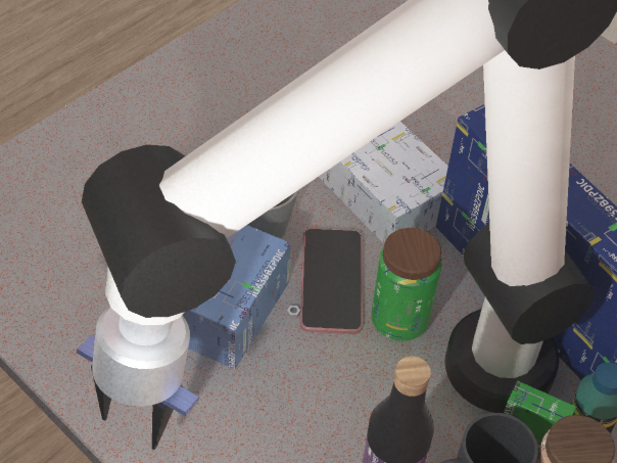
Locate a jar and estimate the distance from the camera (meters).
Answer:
(573, 458), 1.124 meters

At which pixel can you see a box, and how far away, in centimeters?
[390, 182], 140.0 centimeters

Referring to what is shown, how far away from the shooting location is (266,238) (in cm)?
132.4

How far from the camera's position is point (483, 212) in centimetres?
133.8

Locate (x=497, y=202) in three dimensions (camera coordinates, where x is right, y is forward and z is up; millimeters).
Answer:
(164, 1054, 25)

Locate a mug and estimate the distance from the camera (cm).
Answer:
[491,453], 122.5 cm

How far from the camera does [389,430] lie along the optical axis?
1.089m

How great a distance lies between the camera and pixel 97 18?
2.810 m

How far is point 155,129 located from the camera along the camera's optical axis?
4.996 ft

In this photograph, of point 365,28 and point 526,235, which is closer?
point 526,235

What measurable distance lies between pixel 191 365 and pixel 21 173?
0.348 m

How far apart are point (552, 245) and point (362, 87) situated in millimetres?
324

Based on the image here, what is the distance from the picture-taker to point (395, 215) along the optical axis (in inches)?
53.93

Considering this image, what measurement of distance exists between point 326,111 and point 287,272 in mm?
517

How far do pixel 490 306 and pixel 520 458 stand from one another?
152 mm

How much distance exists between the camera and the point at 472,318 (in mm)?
1321

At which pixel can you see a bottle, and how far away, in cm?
(602, 395), 120.0 cm

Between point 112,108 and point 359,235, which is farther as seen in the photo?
point 112,108

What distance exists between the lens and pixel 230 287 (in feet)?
4.203

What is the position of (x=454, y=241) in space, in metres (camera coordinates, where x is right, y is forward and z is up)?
(0.170, 1.422, -0.012)

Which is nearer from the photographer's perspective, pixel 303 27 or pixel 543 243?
pixel 543 243
